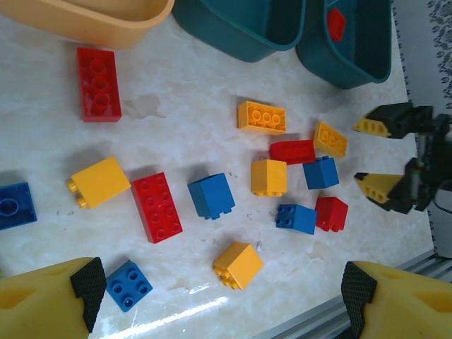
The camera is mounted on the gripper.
Q1. Using pixel coordinates with the origin at the top-left corner, does the blue brick at (16, 203) have a smaller x value than the yellow lego at (102, 180)?
A1. yes

Q2. Sweeping across the image from its right edge, which of the blue brick at (16, 203) or the yellow lego at (102, 180) would the gripper draw level with first?
A2. the yellow lego

Q3. Going from the bottom of the image toward the top, which do you get to later: the blue brick at (16, 203) or the blue lego at (128, 286)?
A3. the blue brick

